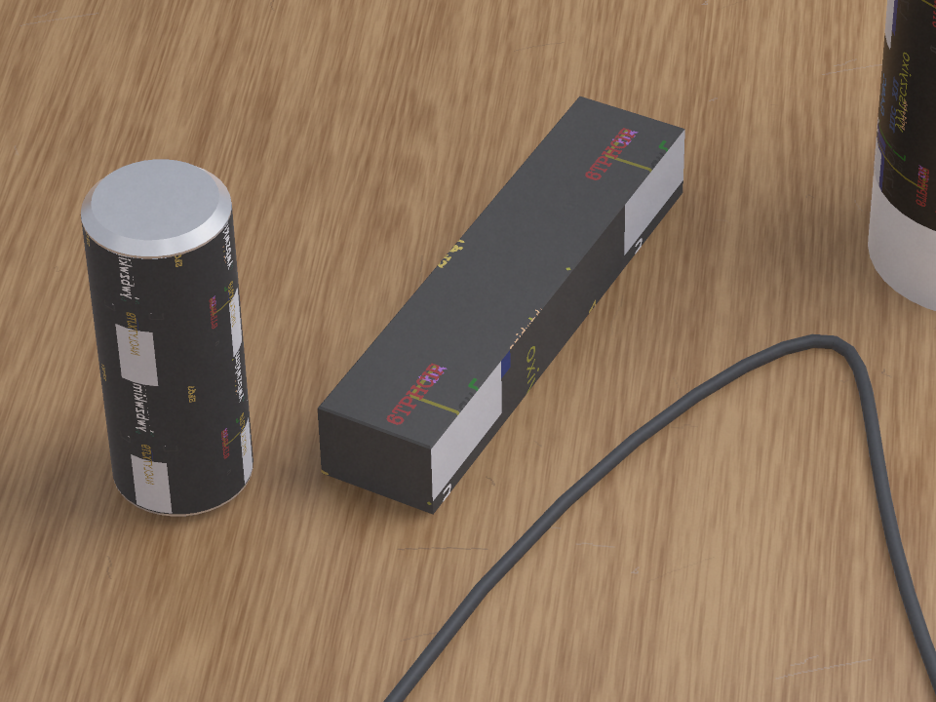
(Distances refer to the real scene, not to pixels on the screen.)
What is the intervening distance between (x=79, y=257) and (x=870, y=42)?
0.361 metres

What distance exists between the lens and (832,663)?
1175 mm

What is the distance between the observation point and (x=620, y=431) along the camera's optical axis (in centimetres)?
126.6

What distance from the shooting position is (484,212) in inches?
51.61

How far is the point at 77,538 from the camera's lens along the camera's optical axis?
122.8 centimetres

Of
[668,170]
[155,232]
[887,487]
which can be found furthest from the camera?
[668,170]

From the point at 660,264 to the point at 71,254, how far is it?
239 mm

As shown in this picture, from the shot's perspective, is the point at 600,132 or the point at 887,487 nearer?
the point at 887,487

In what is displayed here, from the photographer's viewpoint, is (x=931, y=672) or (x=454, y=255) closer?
(x=931, y=672)

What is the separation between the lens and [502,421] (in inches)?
49.91

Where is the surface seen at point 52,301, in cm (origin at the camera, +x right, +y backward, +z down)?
(-16.7, -132.9, -2.0)

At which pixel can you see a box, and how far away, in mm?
[500, 305], 1269 mm

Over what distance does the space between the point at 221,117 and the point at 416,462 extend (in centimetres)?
25.7

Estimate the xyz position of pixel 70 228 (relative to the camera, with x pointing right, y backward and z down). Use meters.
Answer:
(-0.163, -1.363, -0.050)

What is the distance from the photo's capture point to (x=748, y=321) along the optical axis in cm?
131.3

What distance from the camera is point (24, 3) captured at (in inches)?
58.32

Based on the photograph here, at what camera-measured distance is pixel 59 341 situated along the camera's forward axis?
51.60 inches

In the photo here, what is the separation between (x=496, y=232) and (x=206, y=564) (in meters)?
0.185
